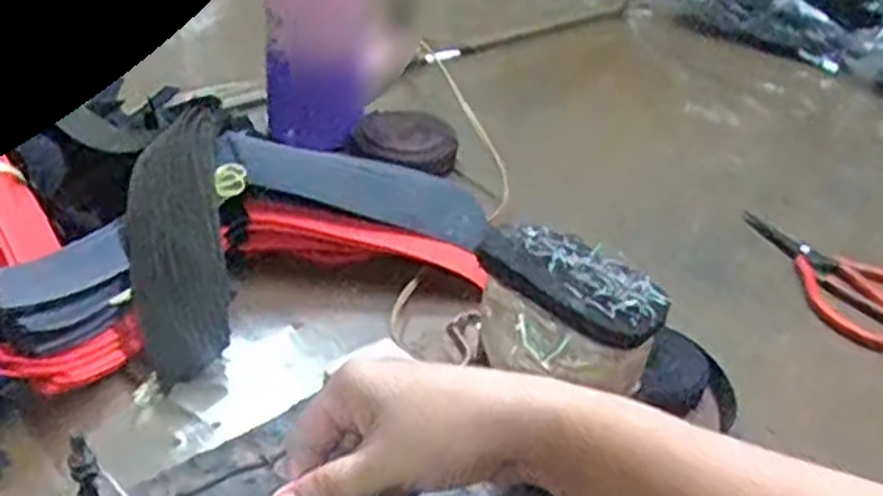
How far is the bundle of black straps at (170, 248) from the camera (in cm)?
55.6
